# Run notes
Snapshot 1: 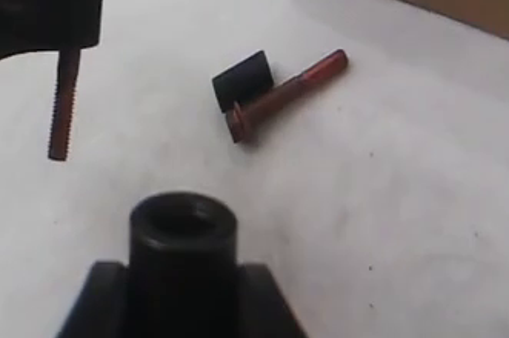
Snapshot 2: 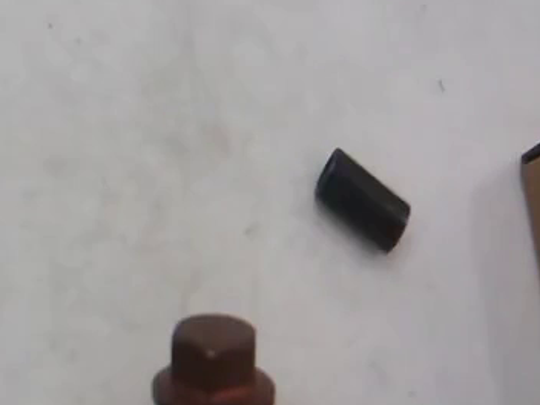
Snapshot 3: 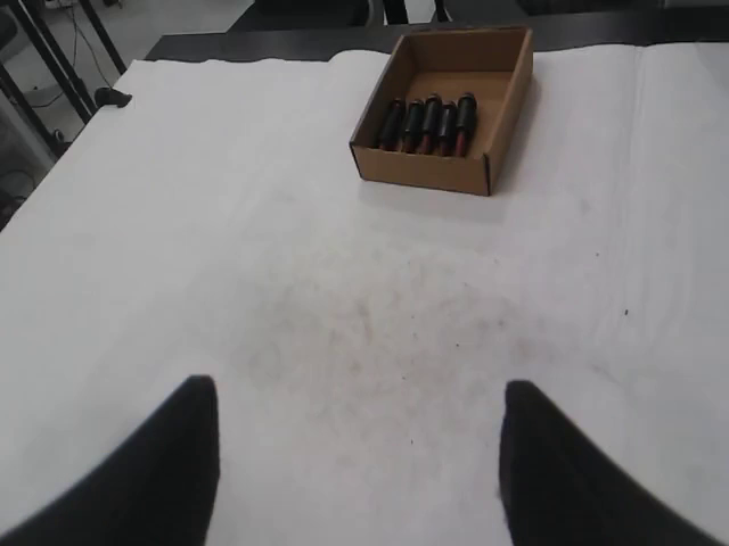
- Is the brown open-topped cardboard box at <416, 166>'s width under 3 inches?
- No.
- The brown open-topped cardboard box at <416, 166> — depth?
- 18.4 inches.
